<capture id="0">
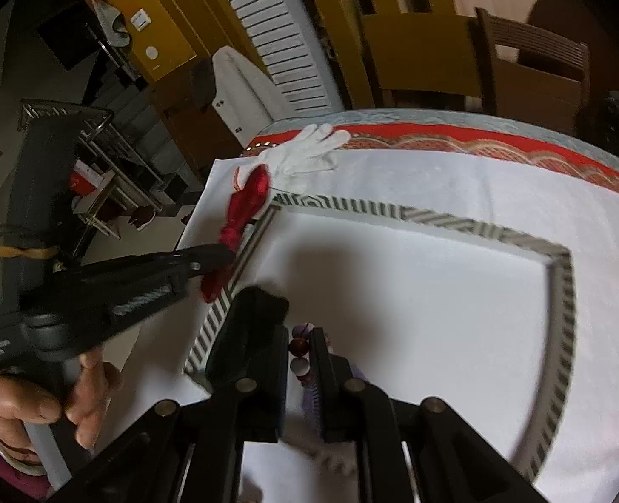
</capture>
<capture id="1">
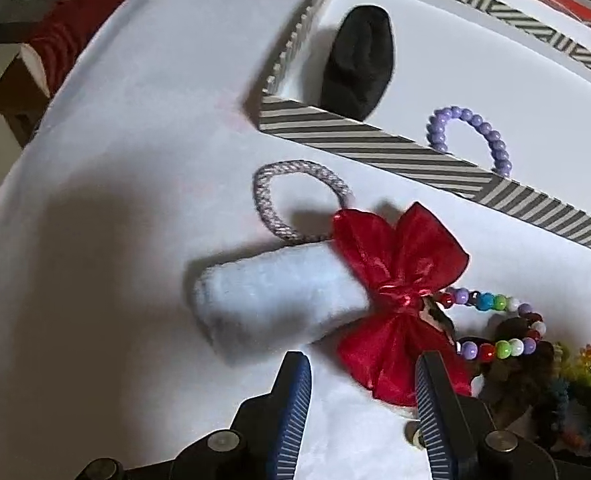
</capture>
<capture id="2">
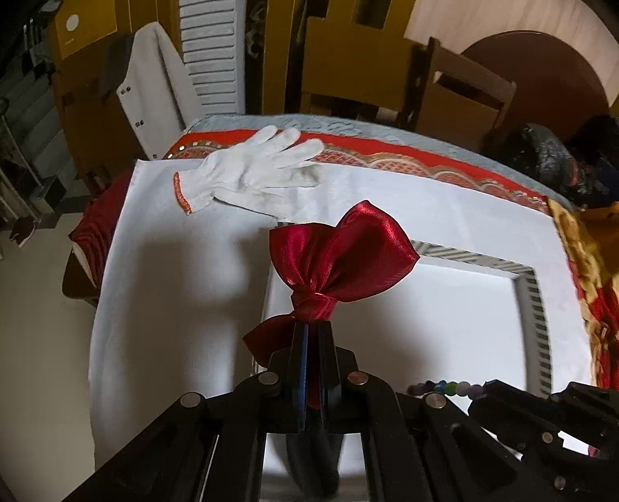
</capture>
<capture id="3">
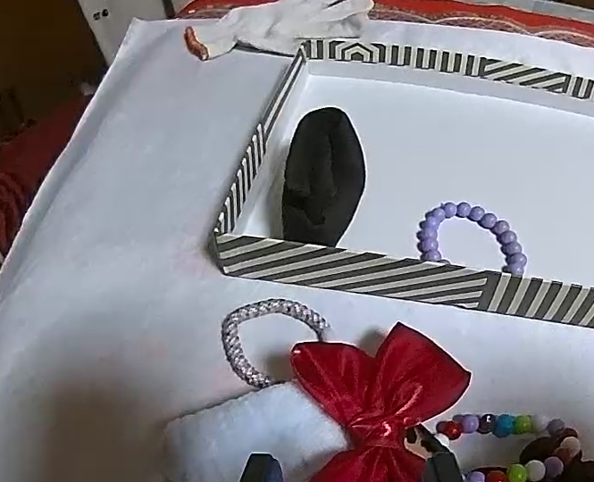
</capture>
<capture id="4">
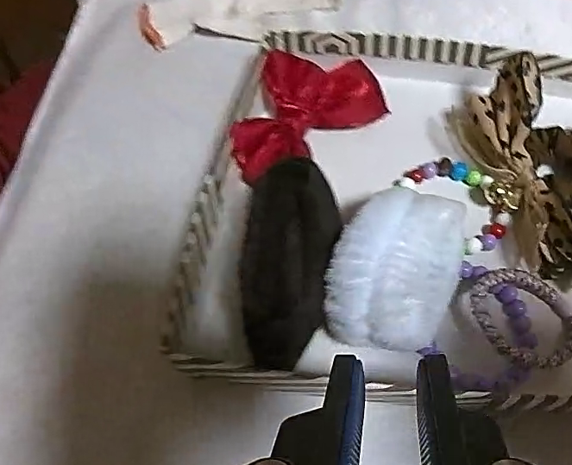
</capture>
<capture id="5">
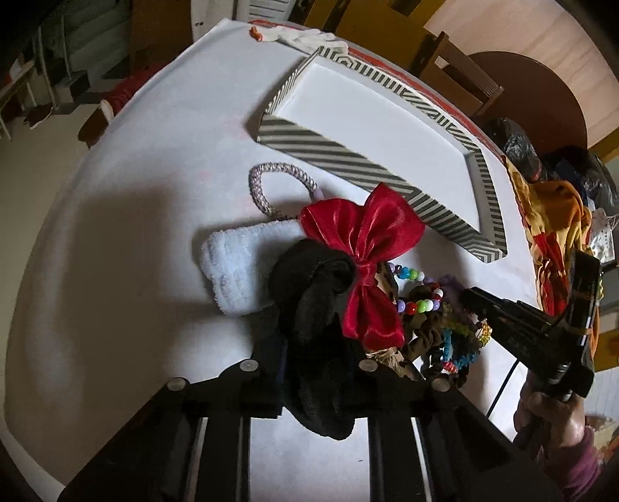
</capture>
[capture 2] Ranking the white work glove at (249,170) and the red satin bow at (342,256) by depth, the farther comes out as the white work glove.
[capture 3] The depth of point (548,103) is 42 centimeters.
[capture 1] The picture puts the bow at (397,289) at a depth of 19 centimeters.
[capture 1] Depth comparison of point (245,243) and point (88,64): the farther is point (88,64).
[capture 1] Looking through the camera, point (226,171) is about 25 centimeters away.
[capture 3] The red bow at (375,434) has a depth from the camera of 21 centimeters.
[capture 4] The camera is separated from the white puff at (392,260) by 23 centimeters.
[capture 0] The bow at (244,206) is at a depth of 19 centimeters.
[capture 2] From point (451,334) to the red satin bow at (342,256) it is 18 centimeters.
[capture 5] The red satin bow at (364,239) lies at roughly 15 centimeters from the camera.
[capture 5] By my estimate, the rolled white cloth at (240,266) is 12 centimeters from the camera.
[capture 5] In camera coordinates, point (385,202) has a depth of 15 centimeters.
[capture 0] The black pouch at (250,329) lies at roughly 22 centimeters from the camera.
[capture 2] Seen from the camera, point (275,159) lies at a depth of 30 centimeters.
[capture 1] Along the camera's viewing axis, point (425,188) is 26 centimeters out.
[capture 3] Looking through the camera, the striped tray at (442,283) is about 28 centimeters away.
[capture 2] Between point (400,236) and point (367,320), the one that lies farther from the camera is point (367,320).
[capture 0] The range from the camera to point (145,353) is 29 centimeters.
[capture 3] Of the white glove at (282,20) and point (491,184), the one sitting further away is the white glove at (282,20).
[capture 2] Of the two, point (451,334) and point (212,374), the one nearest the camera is point (212,374).
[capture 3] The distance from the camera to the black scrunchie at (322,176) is 31 centimeters.
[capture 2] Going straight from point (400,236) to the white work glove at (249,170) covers 22 centimeters.
